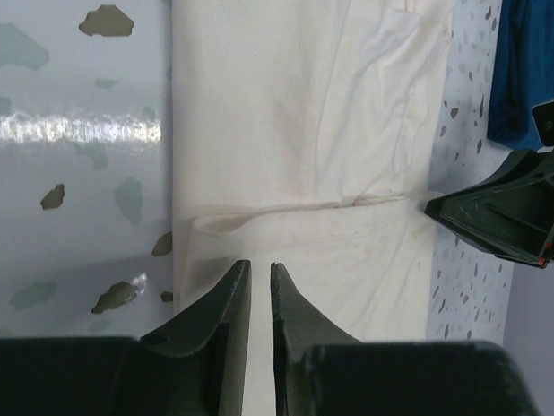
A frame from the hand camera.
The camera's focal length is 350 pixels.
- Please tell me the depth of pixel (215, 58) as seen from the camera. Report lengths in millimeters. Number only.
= 153
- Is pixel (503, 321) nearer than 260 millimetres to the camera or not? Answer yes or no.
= No.
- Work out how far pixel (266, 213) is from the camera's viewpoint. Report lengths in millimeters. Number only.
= 183
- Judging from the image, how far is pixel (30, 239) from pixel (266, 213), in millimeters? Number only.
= 102
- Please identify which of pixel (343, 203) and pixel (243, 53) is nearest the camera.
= pixel (243, 53)
